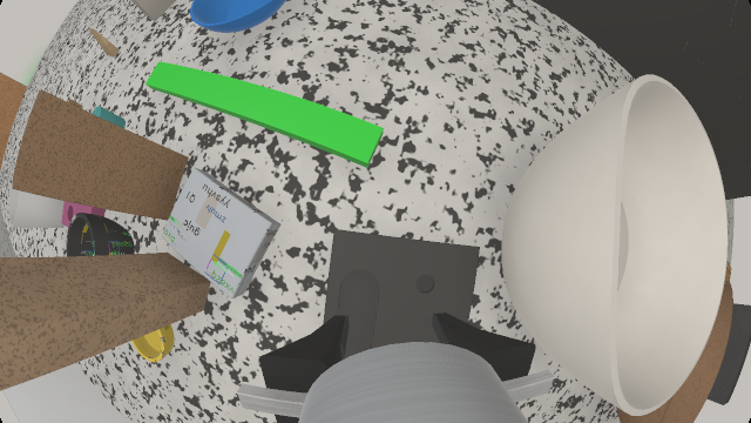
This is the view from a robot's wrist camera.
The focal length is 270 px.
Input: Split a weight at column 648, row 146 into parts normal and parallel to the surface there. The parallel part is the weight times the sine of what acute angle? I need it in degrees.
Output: 84
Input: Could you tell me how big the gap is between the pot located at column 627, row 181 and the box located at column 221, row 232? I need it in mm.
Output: 163
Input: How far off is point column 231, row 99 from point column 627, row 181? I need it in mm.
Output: 385
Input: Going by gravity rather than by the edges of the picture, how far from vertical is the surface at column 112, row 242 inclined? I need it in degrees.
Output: 6
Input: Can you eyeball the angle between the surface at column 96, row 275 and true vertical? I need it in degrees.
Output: 0
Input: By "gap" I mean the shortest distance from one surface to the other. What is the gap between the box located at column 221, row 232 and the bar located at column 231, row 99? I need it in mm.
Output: 54
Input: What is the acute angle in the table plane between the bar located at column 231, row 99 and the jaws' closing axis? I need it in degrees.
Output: 24
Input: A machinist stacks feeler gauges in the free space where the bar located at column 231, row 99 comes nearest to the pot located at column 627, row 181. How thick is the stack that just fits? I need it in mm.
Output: 108
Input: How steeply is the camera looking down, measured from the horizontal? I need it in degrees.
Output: 85
